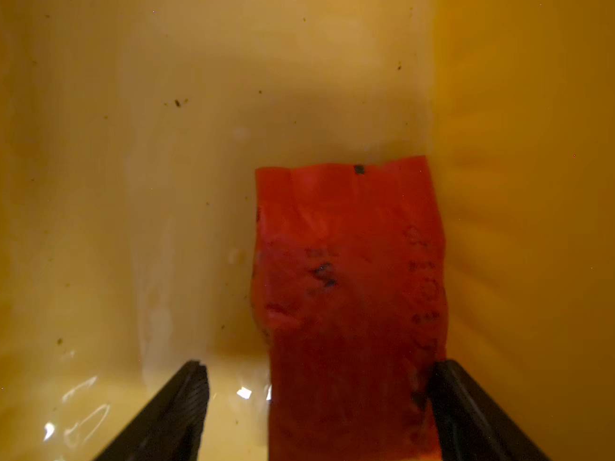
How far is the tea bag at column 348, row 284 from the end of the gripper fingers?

3.2 cm

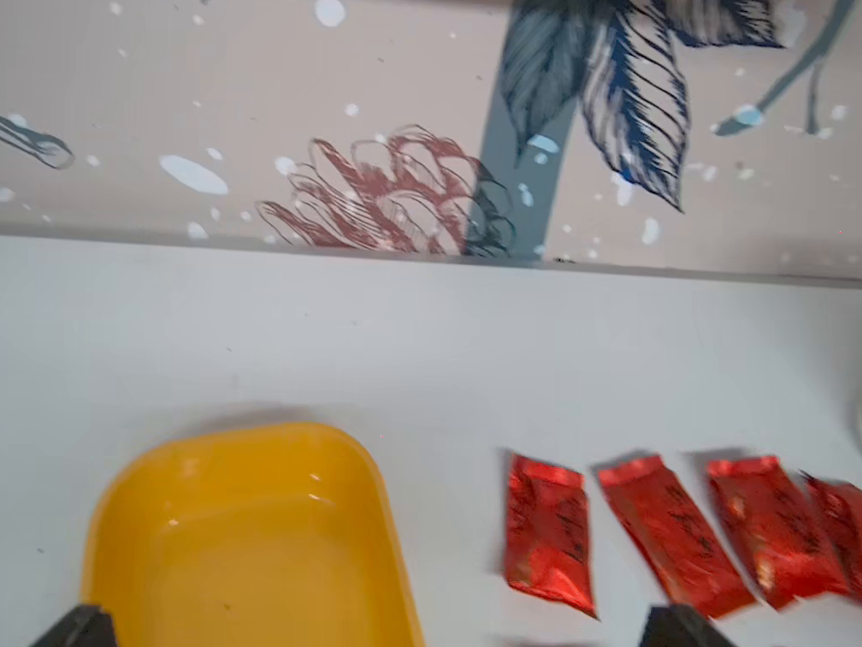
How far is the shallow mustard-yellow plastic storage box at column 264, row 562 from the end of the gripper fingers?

29.9 cm

